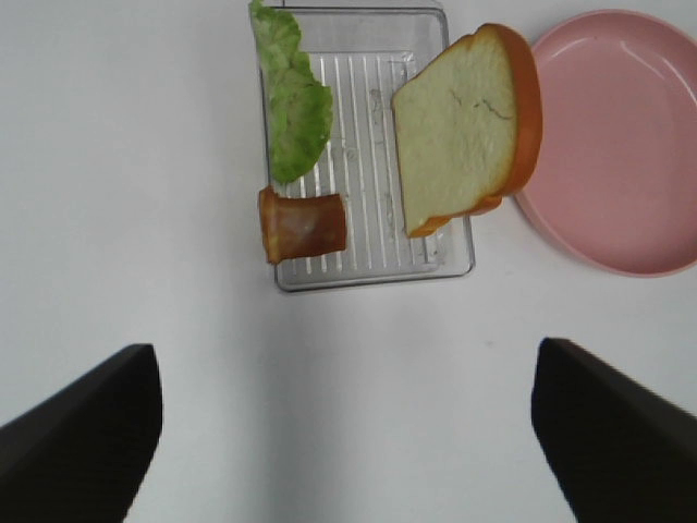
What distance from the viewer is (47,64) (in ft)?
1.208

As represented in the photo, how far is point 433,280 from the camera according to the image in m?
0.398

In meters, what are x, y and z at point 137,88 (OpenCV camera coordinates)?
(-0.145, -0.104, 0.377)

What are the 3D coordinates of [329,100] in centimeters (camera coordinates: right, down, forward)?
(-1.3, -10.2, 40.0)

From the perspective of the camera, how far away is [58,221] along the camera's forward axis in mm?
354

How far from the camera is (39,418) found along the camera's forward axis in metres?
0.086

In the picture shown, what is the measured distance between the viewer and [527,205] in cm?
39.7

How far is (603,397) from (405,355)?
297mm

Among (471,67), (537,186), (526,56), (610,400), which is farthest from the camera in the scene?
(537,186)

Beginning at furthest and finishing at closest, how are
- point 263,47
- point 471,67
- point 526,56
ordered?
point 263,47 > point 471,67 > point 526,56

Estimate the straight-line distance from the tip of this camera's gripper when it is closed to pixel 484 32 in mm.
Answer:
244

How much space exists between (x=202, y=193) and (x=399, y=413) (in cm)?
20.7

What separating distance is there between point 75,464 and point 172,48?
356mm

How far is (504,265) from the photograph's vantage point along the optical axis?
0.410 metres

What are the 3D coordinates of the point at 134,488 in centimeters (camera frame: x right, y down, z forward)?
(-4.2, 4.9, 10.7)

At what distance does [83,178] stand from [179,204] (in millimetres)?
63

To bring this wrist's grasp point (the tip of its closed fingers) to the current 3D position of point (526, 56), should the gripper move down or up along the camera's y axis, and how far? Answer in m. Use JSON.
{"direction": "up", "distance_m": 0.128}

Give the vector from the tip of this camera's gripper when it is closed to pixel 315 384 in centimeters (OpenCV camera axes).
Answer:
(-2.1, 6.9, 24.9)

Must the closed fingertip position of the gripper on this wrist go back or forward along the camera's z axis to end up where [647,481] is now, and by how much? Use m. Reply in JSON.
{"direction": "back", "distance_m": 0.040}

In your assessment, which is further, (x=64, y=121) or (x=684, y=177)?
(x=684, y=177)

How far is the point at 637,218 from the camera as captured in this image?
1.417 ft

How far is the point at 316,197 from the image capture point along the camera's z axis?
38.7 cm

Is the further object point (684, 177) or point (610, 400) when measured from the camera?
point (684, 177)

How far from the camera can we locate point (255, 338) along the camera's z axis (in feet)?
1.204

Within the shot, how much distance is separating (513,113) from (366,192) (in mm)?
141

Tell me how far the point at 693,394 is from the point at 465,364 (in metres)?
0.190

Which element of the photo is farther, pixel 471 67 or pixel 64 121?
pixel 64 121
